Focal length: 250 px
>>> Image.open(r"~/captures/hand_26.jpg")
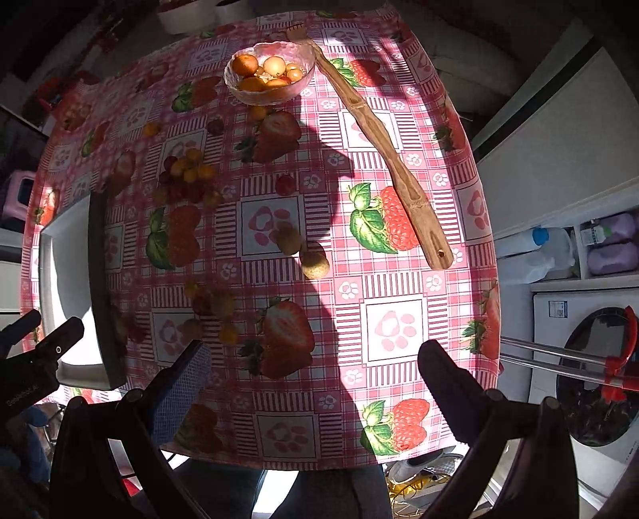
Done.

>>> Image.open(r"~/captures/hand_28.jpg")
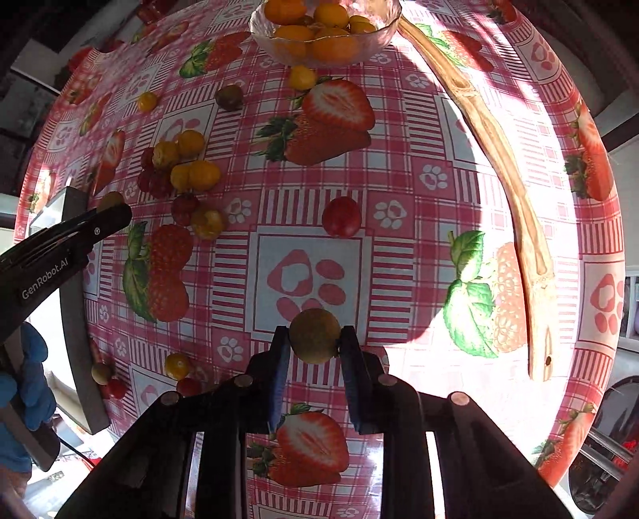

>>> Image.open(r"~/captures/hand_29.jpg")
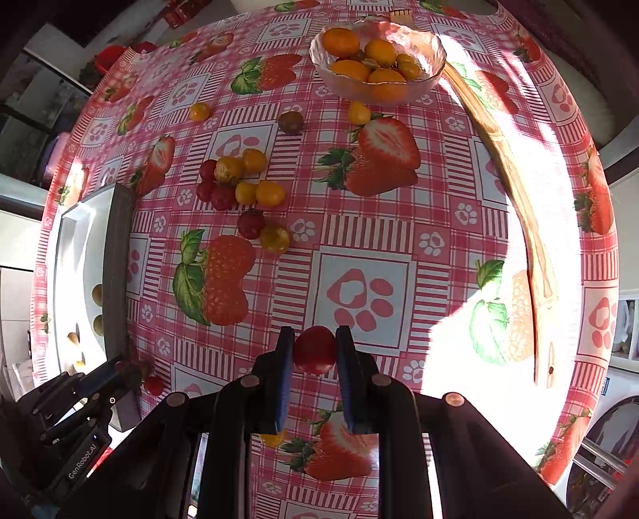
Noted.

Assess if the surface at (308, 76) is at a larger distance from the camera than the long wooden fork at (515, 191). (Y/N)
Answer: Y
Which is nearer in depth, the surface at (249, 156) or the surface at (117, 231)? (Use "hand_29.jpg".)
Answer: surface at (249, 156)
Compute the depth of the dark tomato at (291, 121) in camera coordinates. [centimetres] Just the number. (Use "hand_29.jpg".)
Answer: 18.3
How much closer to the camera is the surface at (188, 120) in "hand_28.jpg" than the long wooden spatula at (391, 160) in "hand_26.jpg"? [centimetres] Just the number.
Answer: 8.4
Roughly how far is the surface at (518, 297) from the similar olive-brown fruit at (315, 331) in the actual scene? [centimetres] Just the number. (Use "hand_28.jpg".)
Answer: 14.1
